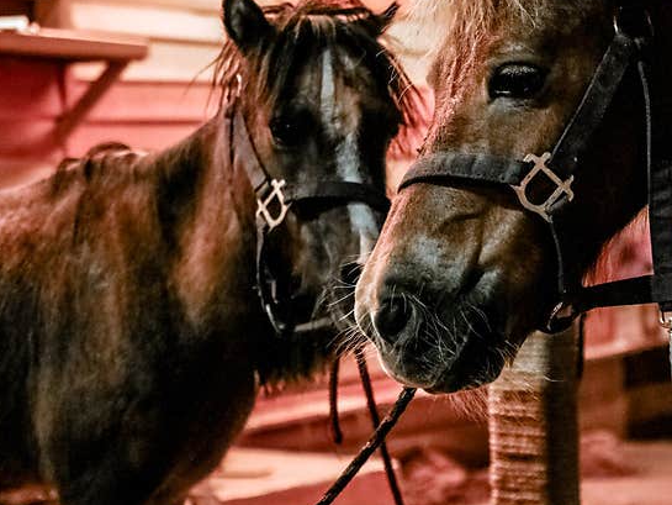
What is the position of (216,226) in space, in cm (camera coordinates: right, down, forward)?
(-31, -7, 320)

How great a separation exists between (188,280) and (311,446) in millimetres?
3253

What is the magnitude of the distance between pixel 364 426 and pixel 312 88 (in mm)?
3539

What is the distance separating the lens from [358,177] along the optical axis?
124 inches

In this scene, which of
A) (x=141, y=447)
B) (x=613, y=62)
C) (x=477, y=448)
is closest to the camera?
(x=613, y=62)

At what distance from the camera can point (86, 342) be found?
10.3 ft

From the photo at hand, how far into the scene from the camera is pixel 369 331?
6.18 feet

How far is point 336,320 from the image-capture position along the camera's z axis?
3029mm

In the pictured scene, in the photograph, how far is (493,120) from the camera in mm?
1917

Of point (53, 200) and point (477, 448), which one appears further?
point (477, 448)

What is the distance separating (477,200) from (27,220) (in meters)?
1.78

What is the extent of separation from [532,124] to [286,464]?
154 inches

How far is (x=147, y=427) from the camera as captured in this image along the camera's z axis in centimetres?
303

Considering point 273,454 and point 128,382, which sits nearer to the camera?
point 128,382

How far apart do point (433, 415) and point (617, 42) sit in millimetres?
5436

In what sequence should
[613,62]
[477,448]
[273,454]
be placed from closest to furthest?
[613,62], [273,454], [477,448]

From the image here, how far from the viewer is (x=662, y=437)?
9660mm

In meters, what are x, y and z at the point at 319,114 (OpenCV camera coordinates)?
(-0.04, -0.37, 3.20)

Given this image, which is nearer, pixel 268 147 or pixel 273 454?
pixel 268 147

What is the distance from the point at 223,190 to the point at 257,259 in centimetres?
24

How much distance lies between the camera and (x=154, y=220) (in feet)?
10.7

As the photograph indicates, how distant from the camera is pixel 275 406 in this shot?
6116 mm

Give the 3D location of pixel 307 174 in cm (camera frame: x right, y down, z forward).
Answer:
(-7, -20, 315)
